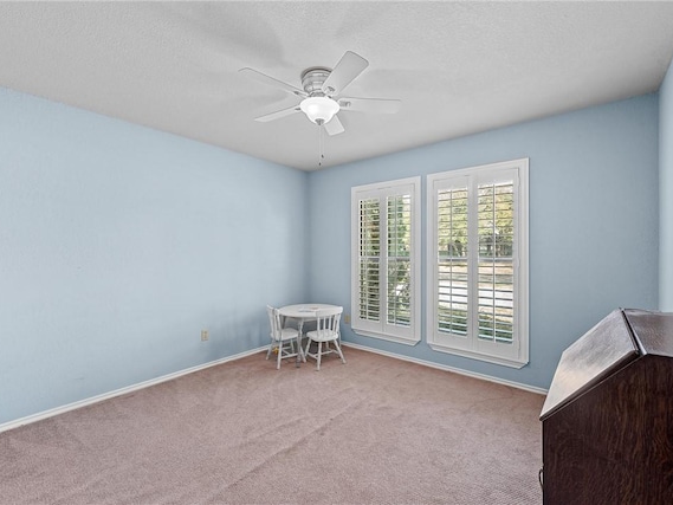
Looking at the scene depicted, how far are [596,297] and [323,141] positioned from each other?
2.92 metres

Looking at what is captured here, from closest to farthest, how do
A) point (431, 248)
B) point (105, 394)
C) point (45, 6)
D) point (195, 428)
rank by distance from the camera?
point (45, 6)
point (195, 428)
point (105, 394)
point (431, 248)

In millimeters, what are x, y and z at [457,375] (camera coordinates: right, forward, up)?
(1248, 3475, -1269)

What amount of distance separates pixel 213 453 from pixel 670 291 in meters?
3.12

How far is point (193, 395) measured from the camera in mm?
3045

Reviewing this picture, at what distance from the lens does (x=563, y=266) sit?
2934 mm

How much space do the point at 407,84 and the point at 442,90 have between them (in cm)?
30

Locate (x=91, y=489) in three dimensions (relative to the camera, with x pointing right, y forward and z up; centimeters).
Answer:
(-133, 187, -129)

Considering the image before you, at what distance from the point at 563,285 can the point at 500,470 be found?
1.70 m

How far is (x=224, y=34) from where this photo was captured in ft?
6.15

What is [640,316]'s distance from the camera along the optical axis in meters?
1.45

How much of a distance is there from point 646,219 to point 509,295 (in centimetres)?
117

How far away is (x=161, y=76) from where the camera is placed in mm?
2335

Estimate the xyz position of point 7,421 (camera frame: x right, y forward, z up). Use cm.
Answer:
(-240, 252, -123)

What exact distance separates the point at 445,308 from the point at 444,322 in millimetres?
154

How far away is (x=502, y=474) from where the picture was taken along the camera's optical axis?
1.96 meters

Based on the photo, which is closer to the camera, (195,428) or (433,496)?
(433,496)

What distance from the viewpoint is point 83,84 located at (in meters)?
2.47

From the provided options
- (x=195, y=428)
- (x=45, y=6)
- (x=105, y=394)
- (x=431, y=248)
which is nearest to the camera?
(x=45, y=6)

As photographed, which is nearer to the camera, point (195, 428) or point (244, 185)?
point (195, 428)

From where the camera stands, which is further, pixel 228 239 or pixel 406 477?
pixel 228 239

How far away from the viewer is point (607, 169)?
8.90ft

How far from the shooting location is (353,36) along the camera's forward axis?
1.85 meters
